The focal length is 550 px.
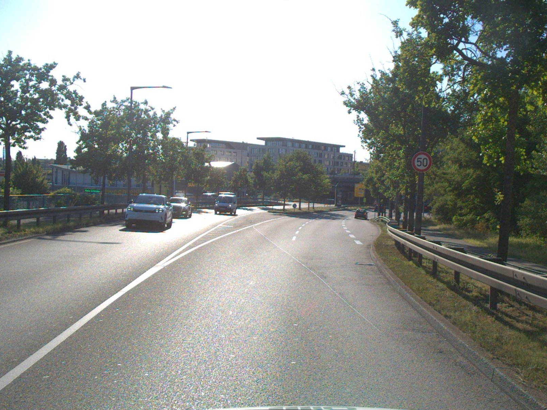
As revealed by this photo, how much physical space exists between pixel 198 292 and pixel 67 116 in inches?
603

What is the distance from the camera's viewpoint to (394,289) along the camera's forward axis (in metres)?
10.5

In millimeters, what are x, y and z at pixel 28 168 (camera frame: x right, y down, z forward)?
(-32276, -4551, 73165)

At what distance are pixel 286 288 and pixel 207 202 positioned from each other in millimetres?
64719

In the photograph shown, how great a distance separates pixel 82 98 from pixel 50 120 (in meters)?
2.23

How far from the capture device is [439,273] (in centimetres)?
1157

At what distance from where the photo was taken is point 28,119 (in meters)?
20.2

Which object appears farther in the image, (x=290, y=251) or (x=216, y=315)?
(x=290, y=251)

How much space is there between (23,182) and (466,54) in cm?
7306

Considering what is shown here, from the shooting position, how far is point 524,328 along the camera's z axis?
656cm

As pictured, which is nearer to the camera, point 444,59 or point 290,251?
point 444,59

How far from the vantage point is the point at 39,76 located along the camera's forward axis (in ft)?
65.8

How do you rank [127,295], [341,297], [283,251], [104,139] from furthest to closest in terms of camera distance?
[104,139] > [283,251] > [341,297] > [127,295]

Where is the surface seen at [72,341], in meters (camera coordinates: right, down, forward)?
(-2.14, 1.38, 5.93)

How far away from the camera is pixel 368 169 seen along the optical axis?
222 feet

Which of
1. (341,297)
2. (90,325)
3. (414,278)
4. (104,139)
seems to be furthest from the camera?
(104,139)

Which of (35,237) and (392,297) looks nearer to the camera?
(392,297)

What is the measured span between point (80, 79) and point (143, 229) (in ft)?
24.6

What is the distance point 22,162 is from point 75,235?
58948 mm

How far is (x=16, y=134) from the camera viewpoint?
1976 cm

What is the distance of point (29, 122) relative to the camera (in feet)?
65.8

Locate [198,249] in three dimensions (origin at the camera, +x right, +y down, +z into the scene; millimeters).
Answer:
(-2318, 1335, 17206)

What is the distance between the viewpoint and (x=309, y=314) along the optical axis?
7.77 meters
